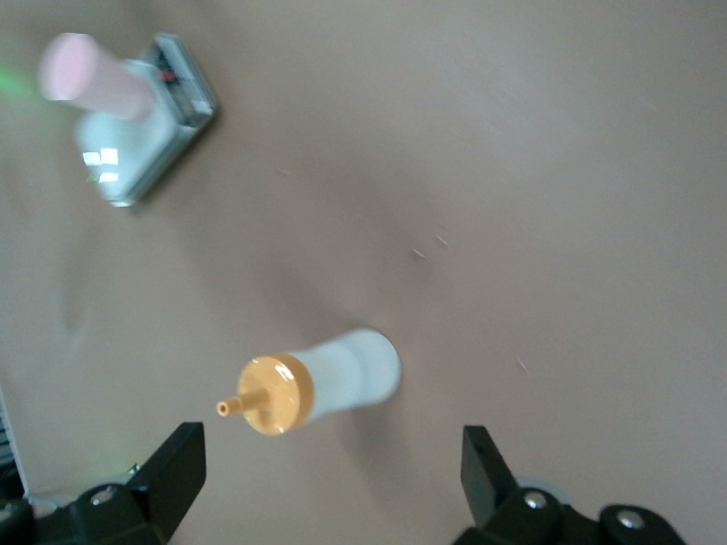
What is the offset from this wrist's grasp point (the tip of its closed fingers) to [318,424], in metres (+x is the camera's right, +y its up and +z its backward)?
(-0.039, -0.097, -0.297)

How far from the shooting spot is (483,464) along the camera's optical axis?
121 mm

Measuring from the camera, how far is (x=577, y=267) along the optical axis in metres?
0.358

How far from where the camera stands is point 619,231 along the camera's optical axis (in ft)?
1.134

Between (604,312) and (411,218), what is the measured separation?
0.610 ft

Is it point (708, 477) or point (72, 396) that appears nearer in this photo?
point (708, 477)

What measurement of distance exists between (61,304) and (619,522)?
0.791m

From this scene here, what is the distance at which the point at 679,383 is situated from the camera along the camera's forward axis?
322 millimetres

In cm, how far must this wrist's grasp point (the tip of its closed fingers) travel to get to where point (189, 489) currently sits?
5.3

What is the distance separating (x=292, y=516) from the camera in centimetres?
46.8

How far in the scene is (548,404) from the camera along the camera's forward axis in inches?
14.24

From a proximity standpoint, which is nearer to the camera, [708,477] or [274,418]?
[274,418]

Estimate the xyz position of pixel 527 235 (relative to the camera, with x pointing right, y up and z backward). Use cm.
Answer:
(13.8, 3.3, -37.7)

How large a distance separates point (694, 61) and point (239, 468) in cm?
57.9

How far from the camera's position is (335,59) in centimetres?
47.8

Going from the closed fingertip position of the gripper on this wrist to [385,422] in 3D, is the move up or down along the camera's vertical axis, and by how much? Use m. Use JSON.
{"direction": "down", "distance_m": 0.085}

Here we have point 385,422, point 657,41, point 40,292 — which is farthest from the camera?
point 40,292

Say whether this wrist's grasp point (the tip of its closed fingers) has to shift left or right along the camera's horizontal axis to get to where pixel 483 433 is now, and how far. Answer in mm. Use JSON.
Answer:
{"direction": "right", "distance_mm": 48}

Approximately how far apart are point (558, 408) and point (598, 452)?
1.67 inches

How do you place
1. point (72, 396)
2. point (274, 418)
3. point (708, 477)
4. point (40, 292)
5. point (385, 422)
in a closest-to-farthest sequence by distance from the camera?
point (274, 418), point (708, 477), point (385, 422), point (72, 396), point (40, 292)

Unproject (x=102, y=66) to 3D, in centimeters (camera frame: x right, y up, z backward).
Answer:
(-30.1, 23.8, -49.7)

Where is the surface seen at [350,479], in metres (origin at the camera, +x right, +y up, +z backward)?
(-0.016, -0.207, -0.440)

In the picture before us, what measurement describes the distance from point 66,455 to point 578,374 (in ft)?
2.355

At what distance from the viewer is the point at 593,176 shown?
356 mm

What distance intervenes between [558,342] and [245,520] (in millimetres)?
395

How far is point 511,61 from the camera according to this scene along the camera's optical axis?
39.1cm
